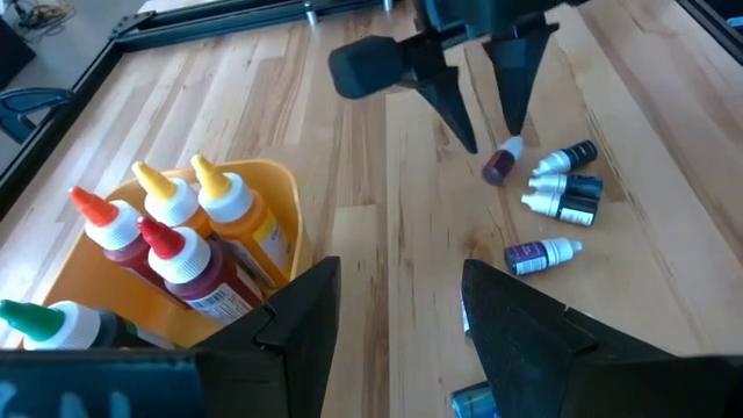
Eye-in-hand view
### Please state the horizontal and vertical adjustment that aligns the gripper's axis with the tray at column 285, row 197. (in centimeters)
left by 7.0, then down by 2.2

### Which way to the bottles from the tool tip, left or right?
right

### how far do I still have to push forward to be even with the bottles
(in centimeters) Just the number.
12.3

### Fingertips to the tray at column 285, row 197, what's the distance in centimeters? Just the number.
16.0

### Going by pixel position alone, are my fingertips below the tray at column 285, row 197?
yes

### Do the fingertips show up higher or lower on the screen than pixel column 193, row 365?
higher

